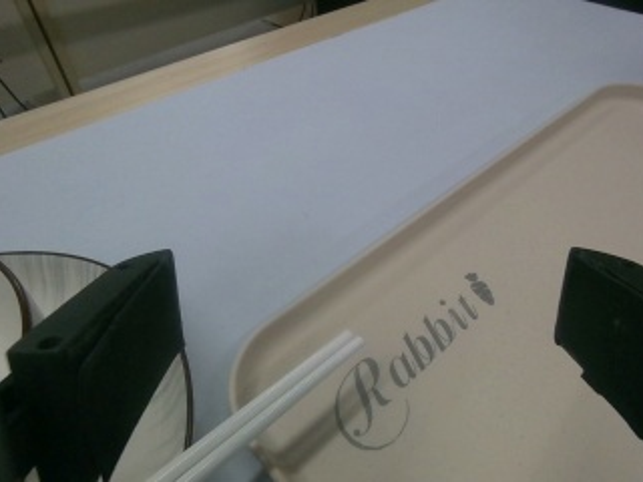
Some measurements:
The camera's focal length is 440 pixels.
Input: So how far away from us is the spot at (127, 103) in this picture? Tell me briefly.
Output: 38.8 centimeters or so.
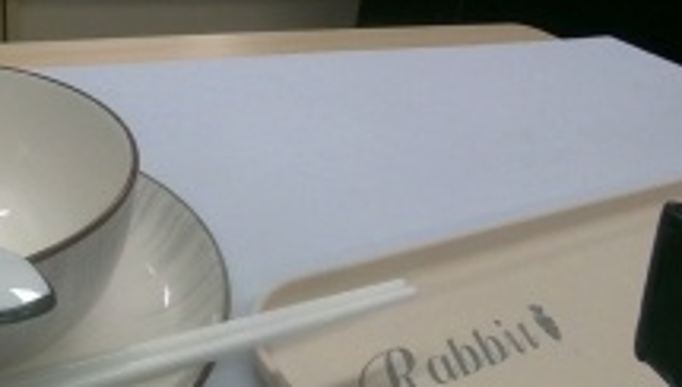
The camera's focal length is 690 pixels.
Input: So how far away from us is the spot at (4, 23) in this picture? Tell me briefly.
Output: 141.8 centimeters or so.
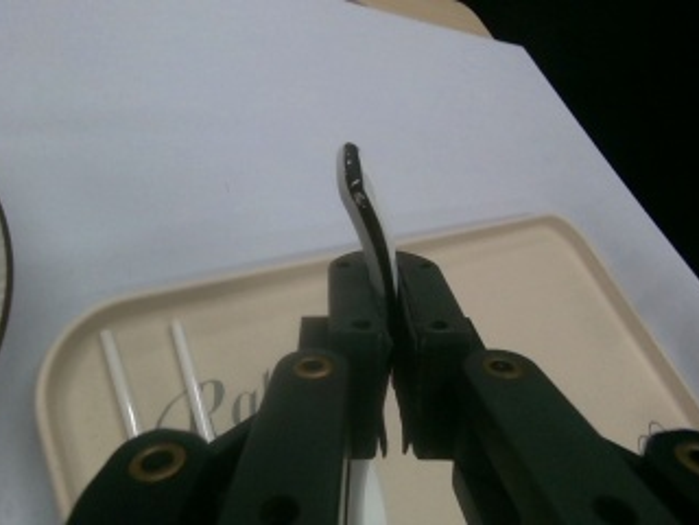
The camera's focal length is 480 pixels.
Input: So how far away from us is the spot at (536, 165) in this picture? Tell me briefly.
Output: 43.9 centimeters or so.
